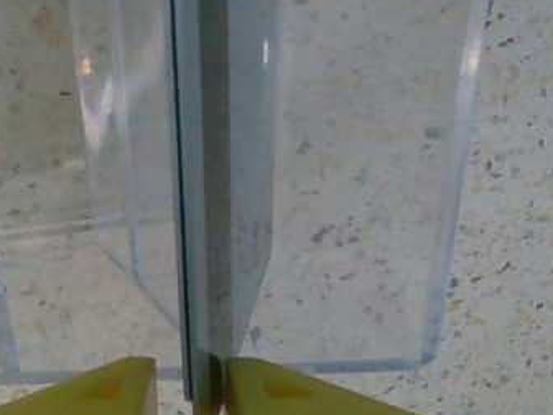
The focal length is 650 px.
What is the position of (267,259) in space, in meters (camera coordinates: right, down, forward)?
(-0.003, 0.013, 0.167)

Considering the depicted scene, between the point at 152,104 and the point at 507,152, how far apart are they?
0.309 feet

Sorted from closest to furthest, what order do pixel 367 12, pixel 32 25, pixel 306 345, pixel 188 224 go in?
pixel 188 224
pixel 32 25
pixel 367 12
pixel 306 345

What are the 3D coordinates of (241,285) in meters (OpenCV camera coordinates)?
(-0.009, 0.020, 0.169)

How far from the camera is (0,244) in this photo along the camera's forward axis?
144 mm

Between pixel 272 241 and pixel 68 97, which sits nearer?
pixel 68 97

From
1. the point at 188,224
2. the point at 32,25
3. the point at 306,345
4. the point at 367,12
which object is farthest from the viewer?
the point at 306,345

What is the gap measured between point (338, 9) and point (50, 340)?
4.21 inches

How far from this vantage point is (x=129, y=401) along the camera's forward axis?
76 mm

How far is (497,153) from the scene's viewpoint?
6.89 inches

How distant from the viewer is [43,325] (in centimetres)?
15.8

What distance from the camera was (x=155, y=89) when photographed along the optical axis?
0.14m

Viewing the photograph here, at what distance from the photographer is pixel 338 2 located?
0.464ft

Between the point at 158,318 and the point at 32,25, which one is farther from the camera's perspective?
the point at 158,318

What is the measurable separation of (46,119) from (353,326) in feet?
0.34

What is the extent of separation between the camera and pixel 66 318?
0.16 m

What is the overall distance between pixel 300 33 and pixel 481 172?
65mm

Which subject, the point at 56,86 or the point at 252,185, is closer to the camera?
the point at 56,86

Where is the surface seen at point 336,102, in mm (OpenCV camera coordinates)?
(14, -25, 153)

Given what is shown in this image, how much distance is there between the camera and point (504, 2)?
0.508 feet

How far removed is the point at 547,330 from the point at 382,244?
7.0 cm

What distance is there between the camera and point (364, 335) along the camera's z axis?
0.630 ft

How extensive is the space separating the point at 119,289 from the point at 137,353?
0.071ft
